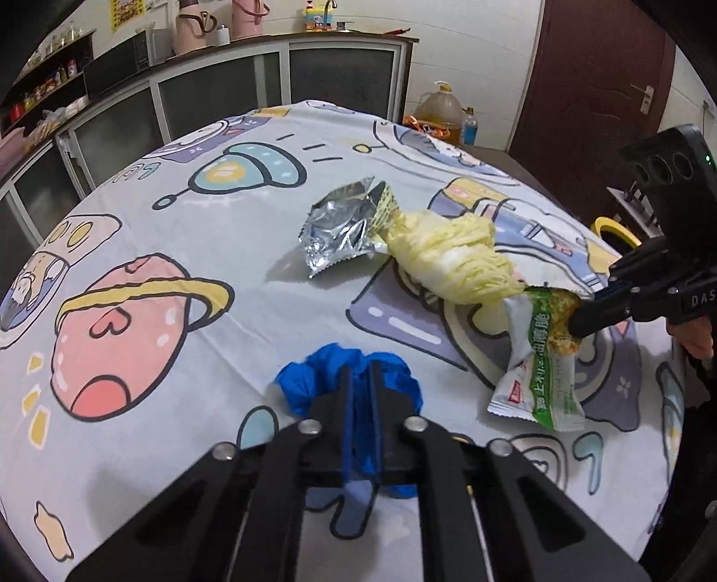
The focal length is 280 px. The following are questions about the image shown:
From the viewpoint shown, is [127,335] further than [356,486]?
Yes

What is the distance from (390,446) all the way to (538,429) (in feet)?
0.391

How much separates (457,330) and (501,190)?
221 millimetres

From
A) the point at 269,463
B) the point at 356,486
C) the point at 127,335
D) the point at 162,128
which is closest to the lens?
the point at 269,463

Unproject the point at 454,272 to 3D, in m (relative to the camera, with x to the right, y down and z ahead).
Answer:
(0.057, -0.019, 0.156)

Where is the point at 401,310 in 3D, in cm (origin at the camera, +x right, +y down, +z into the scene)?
(2.7, 0.4, 17.2)

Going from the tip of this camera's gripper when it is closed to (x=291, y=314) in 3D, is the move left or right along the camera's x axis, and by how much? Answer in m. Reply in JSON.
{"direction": "left", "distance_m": 0.040}

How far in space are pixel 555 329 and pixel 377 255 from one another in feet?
0.434

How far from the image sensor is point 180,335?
0.484ft

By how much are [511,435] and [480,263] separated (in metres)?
0.106

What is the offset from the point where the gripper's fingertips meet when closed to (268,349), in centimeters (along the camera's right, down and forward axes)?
(-5.1, -0.9, 1.8)

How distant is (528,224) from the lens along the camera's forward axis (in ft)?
0.805

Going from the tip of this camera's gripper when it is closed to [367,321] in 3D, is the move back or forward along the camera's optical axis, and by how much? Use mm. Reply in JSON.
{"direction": "forward", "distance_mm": 35}

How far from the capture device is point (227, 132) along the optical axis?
345mm

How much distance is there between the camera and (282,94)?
2.825ft

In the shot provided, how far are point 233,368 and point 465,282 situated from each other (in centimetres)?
14.3

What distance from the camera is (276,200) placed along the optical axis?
23.4 centimetres

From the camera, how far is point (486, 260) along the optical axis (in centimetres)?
16.3

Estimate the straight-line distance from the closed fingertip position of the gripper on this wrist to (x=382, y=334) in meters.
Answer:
0.038

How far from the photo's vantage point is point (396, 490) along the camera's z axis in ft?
0.352

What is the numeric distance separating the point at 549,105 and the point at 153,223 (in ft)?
7.239

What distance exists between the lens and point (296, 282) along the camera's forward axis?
17.9 centimetres

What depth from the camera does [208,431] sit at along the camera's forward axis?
0.118m

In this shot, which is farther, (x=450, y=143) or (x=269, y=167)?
(x=450, y=143)

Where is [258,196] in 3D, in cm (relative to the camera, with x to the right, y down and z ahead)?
(-9.6, -10.4, 23.7)

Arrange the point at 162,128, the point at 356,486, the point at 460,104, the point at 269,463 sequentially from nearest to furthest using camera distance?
the point at 269,463, the point at 356,486, the point at 162,128, the point at 460,104

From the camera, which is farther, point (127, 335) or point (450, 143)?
point (450, 143)
